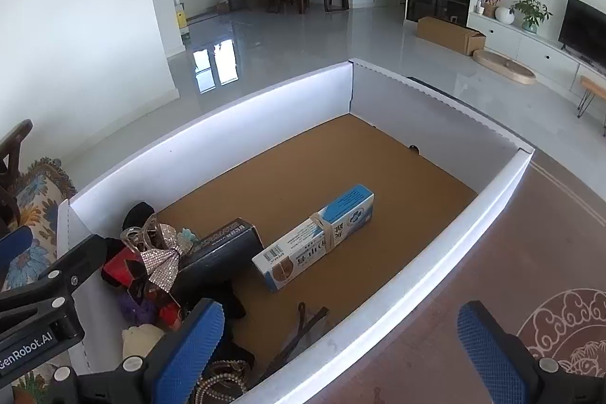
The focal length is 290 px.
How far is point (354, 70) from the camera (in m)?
0.41
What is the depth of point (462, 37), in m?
2.08
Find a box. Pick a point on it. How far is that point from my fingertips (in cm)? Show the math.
Where the fingertips would meet: at (340, 300), depth ~ 12.9 cm
Box: at (300, 248), depth ~ 26.2 cm
Ahead = object depth - fingertip depth = 26.2 - 12.9 = 13.3 cm
Right of the fingertips ~ -3.6 cm
Down from the fingertips ~ -1.1 cm
Straight-line distance = sqrt(ahead**2 + right**2 + down**2) = sqrt(13.3**2 + (-3.6)**2 + (-1.1)**2) = 13.8 cm
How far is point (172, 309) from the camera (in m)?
0.23
